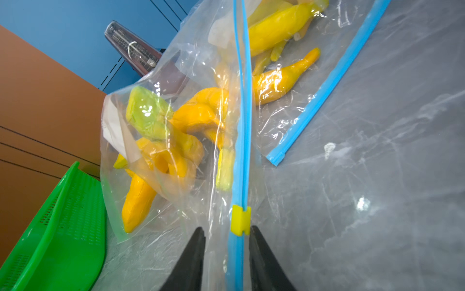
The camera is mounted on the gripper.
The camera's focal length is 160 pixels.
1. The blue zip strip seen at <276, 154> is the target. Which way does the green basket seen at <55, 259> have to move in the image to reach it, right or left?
right
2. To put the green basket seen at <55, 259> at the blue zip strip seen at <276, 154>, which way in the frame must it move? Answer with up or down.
up
